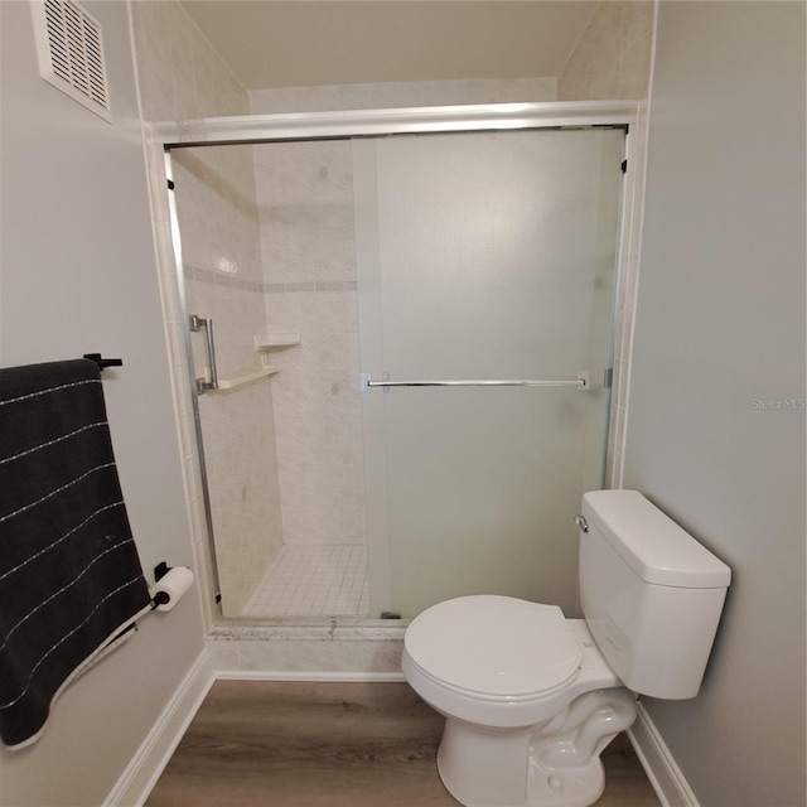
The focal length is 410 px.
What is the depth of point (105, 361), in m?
1.00
